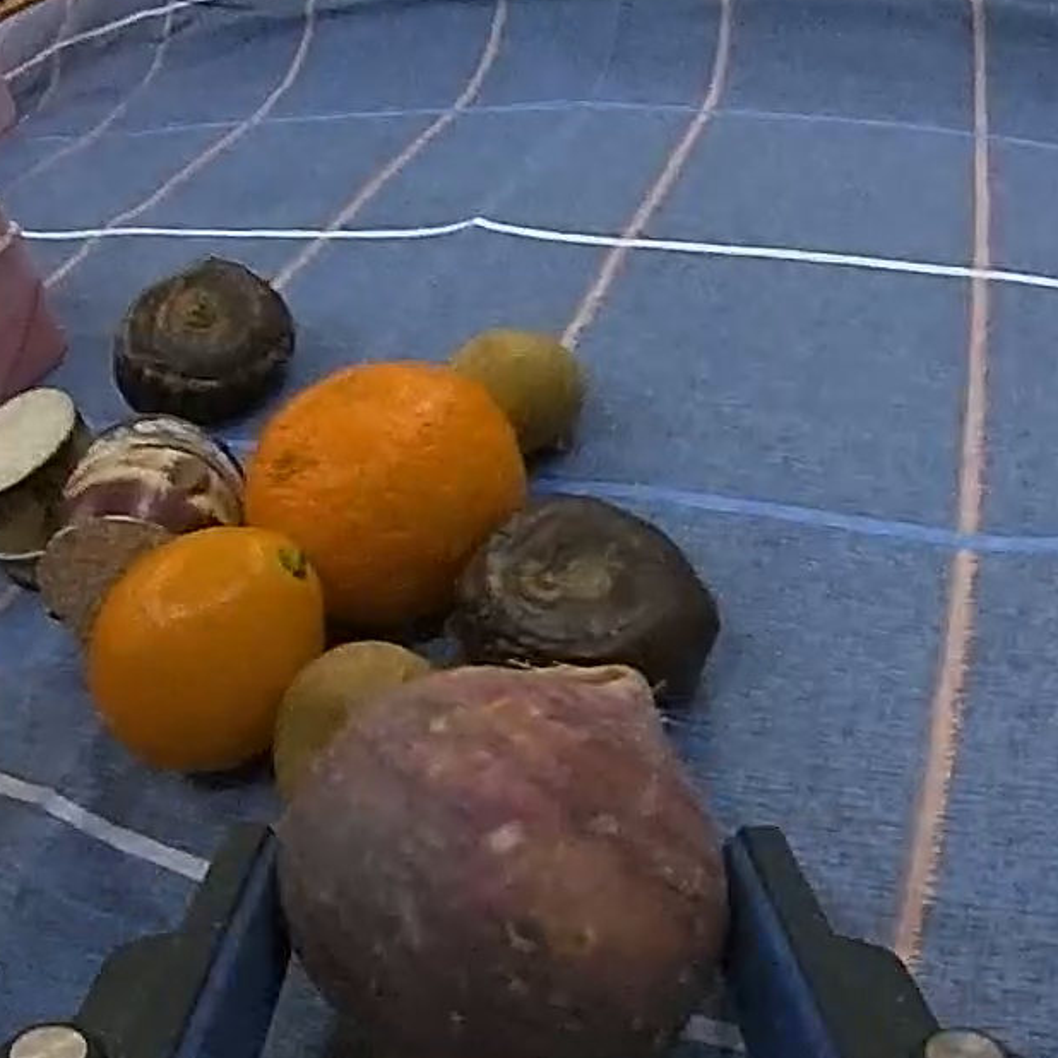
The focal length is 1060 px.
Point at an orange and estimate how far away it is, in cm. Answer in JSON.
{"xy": [204, 639], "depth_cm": 14.2}
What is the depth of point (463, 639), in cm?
15.0
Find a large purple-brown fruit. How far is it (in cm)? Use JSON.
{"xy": [499, 870], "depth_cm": 9.2}
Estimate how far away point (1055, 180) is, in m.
0.25
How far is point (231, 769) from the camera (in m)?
0.16
